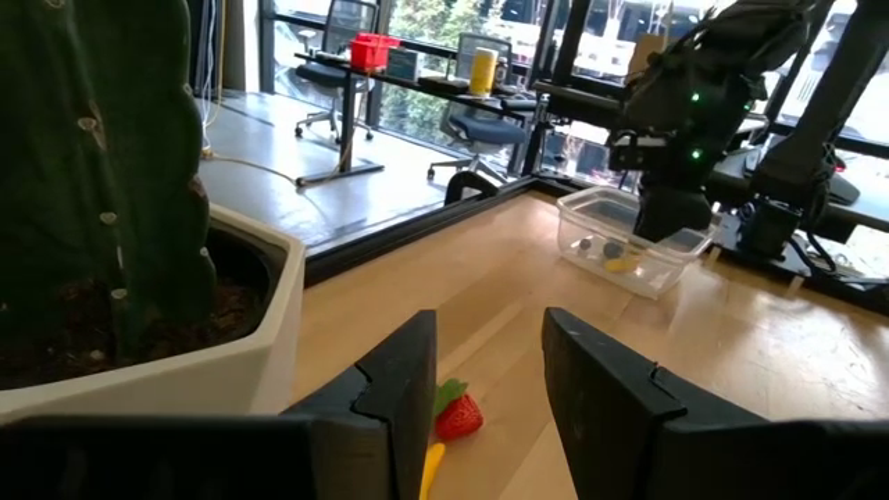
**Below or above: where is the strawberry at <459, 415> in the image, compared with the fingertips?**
In the image, the strawberry at <459, 415> is below the fingertips.

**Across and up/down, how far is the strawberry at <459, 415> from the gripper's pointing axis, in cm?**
Move the gripper 0.4 centimetres to the left and 14.3 centimetres down.

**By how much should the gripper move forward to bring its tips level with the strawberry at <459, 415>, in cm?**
14.1 centimetres ahead.

